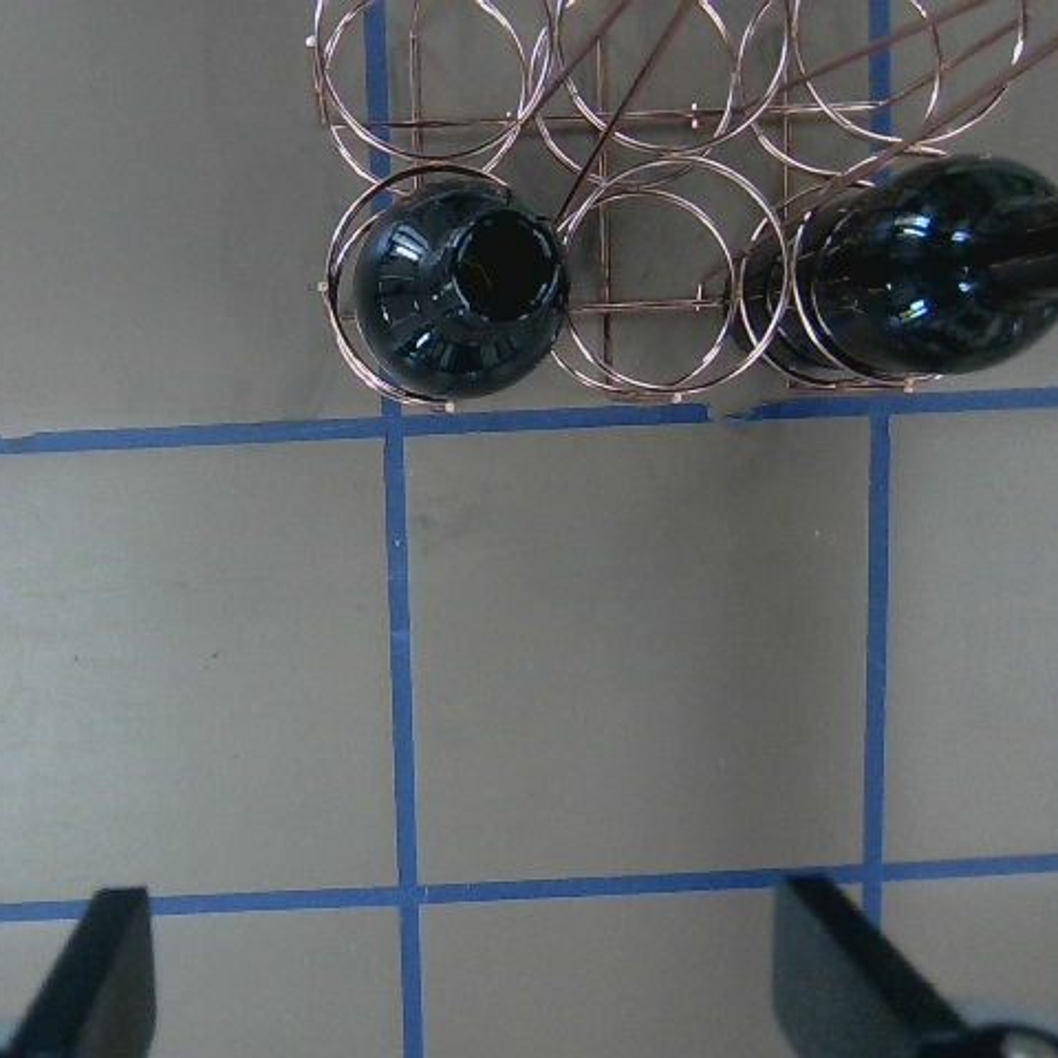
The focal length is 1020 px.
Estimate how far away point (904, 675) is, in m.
0.510
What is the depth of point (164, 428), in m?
0.494
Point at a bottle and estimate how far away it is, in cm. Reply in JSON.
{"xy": [940, 270], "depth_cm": 31.7}
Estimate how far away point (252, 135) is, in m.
0.479
